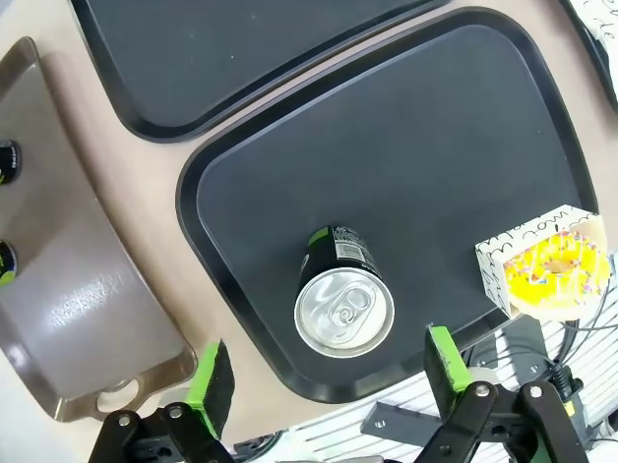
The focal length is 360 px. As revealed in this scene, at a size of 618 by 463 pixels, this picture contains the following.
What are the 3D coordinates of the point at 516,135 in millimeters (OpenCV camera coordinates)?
(177, -83, 262)

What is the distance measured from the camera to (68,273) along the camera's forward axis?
0.308 metres

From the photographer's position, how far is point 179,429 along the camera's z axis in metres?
0.085

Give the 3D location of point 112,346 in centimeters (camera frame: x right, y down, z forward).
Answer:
(-20.8, 12.1, 32.5)

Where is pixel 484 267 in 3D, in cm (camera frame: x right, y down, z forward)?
(14.9, 3.1, 27.7)

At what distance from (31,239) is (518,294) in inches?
18.12

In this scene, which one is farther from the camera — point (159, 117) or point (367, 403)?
point (367, 403)

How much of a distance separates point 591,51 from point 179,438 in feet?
1.366

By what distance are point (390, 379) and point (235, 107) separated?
0.921ft

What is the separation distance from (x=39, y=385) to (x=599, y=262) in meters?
0.619

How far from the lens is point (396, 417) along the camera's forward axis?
1.611ft

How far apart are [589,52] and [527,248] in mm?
217

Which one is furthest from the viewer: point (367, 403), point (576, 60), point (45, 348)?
point (367, 403)

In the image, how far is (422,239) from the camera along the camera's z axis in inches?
11.24

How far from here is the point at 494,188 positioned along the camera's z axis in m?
0.273

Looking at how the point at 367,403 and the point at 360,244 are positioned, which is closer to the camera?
the point at 360,244

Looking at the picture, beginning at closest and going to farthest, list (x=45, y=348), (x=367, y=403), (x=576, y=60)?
(x=576, y=60) → (x=45, y=348) → (x=367, y=403)

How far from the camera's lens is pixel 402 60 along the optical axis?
25.4 centimetres

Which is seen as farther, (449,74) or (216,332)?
(216,332)

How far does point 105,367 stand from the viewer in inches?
13.09

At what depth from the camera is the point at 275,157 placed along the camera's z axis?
276mm

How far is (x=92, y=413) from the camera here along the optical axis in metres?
0.330

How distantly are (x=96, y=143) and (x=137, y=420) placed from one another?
0.277 m
